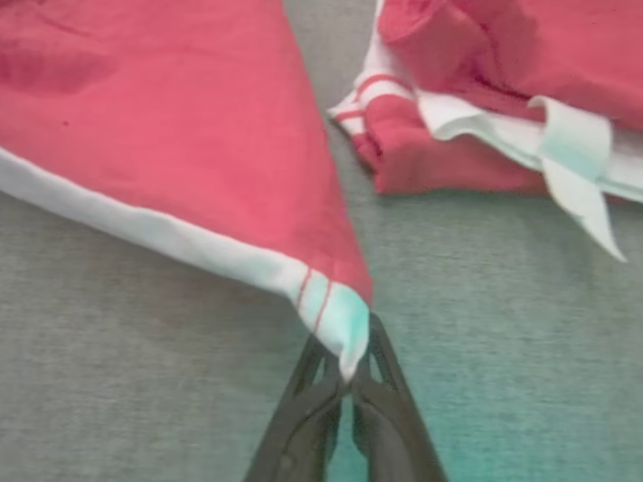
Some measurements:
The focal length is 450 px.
Check: pixel (135, 477) nearer than 20 cm to camera?
=> yes
Q: distance between pixel (135, 477) and pixel (181, 394), in cm? Roughly is fine. Number only.
=> 2
How far does pixel (127, 411) lie from the point of view of this shot, in cm? Roughly is fine. Number only.
=> 10
Pixel (61, 65) closer than pixel (477, 475)?
=> no
i need the depth for pixel (137, 41)
Report lengths in cm. Roughly is fine. Number only.
=> 15
Estimate how far from the lens pixel (181, 394) is. Report lengths in cm. Roughly is fine. Number only.
=> 11
What's the camera depth reading for pixel (637, 382), in cm? Roughly is fine. Number only.
=> 12
